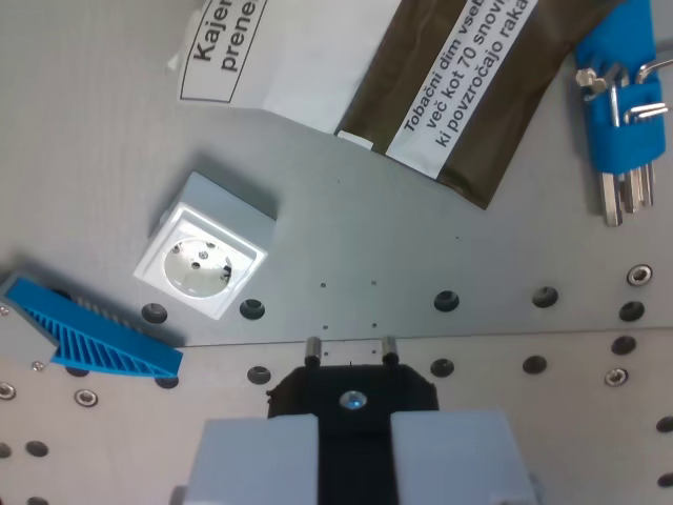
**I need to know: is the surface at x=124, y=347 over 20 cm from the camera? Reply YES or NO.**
YES

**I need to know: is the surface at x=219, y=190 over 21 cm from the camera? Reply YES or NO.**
YES

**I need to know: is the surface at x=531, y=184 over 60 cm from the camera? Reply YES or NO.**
NO

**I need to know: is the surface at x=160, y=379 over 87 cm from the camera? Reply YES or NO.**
NO

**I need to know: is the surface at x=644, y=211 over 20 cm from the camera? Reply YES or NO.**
YES

